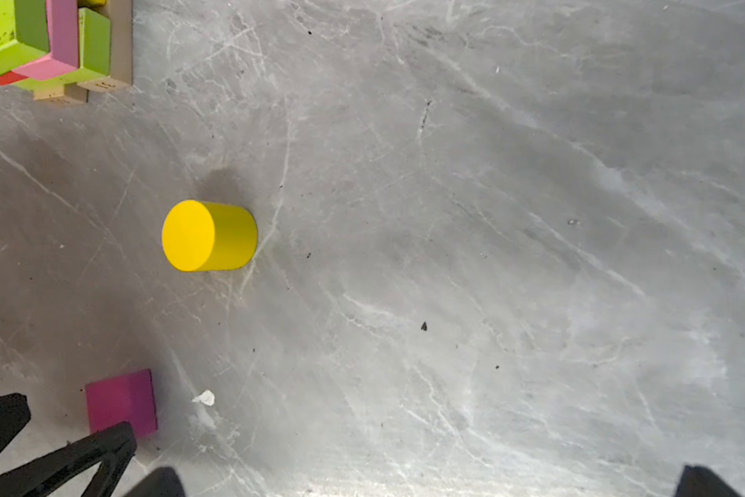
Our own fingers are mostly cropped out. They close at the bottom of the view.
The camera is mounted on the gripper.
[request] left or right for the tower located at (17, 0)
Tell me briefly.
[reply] I'd say left.
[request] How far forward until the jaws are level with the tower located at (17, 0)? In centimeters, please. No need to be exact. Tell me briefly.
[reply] Close to 19 centimetres.
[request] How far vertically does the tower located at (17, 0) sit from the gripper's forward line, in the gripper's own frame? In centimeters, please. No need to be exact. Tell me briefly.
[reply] Roughly 6 centimetres up.
